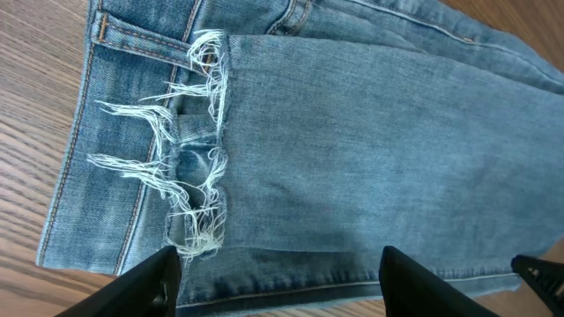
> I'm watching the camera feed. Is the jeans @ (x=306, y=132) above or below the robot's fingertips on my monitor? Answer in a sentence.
The jeans @ (x=306, y=132) appears above the robot's fingertips in the frame.
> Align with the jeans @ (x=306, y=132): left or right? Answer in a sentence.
Horizontally, the jeans are offset from the gripper to the right.
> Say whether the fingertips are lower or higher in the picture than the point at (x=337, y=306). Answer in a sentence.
The fingertips are higher in the picture.
